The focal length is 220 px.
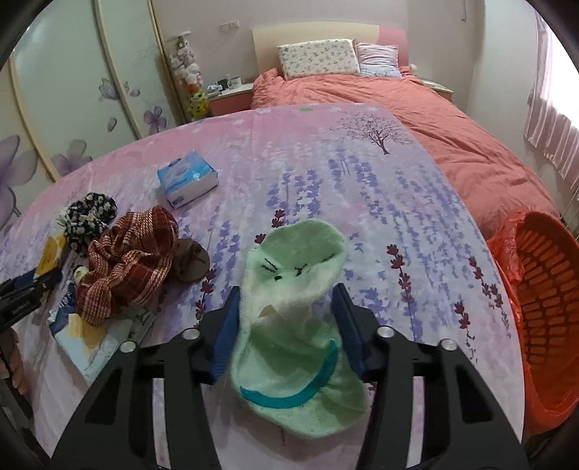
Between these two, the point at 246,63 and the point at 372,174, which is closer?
the point at 372,174

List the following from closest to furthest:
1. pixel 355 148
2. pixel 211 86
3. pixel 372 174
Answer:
pixel 372 174, pixel 355 148, pixel 211 86

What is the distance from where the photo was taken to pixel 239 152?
248mm

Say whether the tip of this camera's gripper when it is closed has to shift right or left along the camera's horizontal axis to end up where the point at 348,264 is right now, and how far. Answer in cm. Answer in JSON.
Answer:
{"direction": "right", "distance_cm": 3.7}

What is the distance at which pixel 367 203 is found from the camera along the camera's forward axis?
0.17 meters

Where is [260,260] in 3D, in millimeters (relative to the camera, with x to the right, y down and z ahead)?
(-17, 15, 131)

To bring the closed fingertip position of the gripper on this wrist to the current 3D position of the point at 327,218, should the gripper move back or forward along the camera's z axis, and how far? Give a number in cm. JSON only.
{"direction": "forward", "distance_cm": 3.6}

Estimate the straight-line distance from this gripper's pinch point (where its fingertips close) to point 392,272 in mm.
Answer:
65

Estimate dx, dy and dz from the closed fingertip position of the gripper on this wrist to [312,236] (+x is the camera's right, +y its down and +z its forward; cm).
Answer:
(1.2, -3.6, 0.0)

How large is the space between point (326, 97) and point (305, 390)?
1.38 metres

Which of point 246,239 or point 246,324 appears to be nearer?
point 246,324

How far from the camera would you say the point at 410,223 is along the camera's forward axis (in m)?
0.15

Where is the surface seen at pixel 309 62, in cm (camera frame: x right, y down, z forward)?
(16.2, -143.8, 144.0)

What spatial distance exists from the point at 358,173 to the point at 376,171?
1.9 centimetres

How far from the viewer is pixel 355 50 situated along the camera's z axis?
1420mm

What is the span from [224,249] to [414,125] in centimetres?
107.1

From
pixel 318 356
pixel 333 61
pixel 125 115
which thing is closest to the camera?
pixel 318 356

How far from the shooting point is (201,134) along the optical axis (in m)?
0.31

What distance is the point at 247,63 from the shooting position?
161.6 cm

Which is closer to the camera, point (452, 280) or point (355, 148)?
point (452, 280)

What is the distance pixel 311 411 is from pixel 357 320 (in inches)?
1.95

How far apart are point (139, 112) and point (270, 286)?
1847mm

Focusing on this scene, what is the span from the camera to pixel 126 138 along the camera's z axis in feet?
3.75

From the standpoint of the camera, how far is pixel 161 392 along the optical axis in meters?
0.09

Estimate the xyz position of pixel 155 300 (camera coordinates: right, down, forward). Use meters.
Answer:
(-0.096, 0.047, 0.134)

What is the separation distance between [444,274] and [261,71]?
2.16 meters

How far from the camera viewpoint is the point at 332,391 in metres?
0.08
